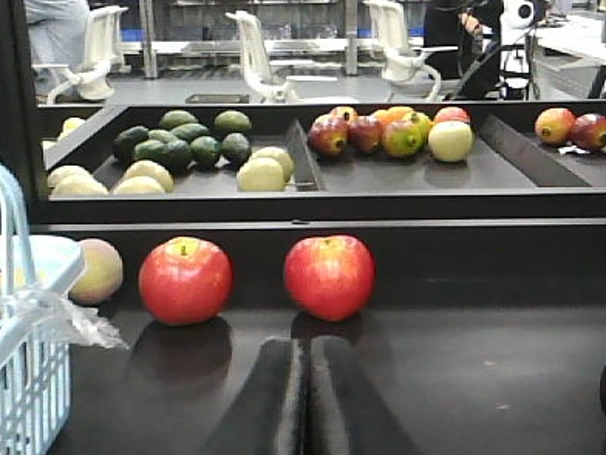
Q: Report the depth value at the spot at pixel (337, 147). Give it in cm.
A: 145.4
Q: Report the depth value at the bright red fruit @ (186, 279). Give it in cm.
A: 78.1
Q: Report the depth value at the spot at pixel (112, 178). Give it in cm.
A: 133.7
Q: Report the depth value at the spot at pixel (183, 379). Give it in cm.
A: 71.2
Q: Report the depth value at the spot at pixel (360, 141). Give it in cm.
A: 149.7
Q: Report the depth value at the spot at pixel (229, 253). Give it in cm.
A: 91.2
